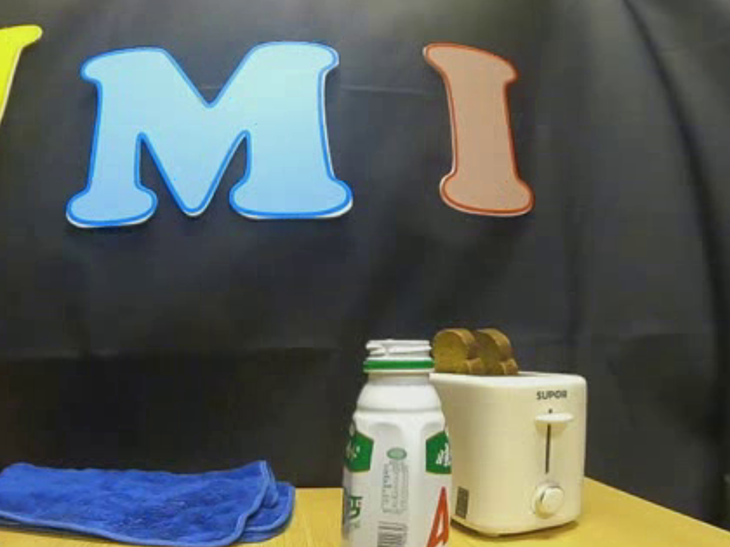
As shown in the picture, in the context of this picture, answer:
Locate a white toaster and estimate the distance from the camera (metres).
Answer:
[517, 450], 0.462 metres

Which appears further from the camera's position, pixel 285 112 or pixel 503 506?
pixel 285 112

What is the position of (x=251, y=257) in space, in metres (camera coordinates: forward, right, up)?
(0.658, -0.135, 0.023)

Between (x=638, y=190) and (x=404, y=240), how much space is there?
1.362 ft

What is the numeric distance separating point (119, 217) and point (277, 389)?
30.9cm

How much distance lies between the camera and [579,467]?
480 mm

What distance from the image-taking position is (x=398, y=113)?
0.748 meters

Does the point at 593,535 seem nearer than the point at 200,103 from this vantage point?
Yes

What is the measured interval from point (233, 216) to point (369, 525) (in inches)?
19.01

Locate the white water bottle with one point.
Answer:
(393, 500)

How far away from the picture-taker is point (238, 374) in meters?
0.636

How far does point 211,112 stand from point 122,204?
180 mm

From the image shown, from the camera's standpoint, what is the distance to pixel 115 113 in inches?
25.55

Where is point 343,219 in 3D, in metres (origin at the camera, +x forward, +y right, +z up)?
(0.694, -0.025, 0.077)

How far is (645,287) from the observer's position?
77.0 cm

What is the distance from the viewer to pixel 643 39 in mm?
893

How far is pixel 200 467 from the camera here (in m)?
0.613

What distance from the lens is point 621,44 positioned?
2.877ft
